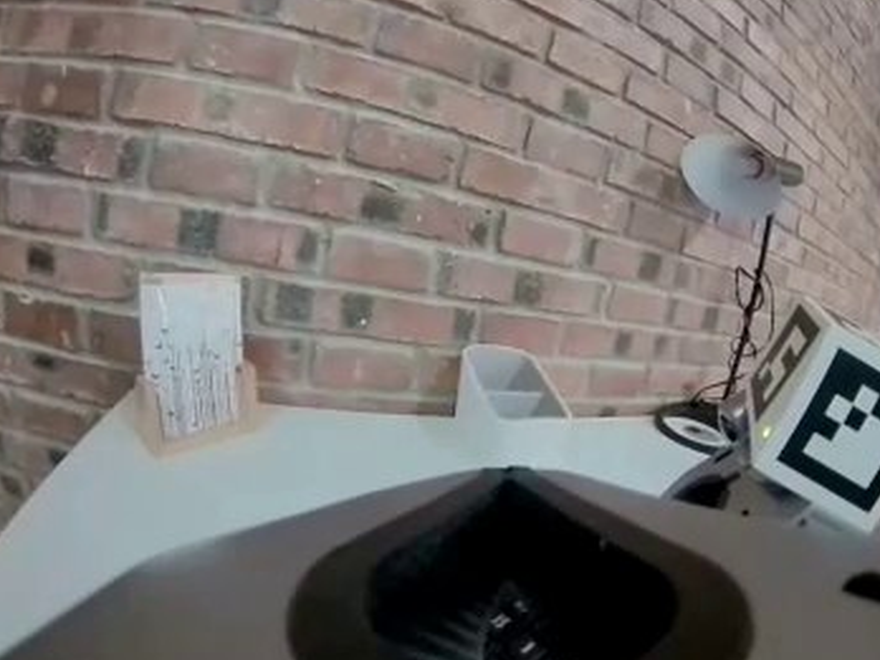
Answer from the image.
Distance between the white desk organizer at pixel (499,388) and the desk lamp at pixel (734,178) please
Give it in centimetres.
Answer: 44.1
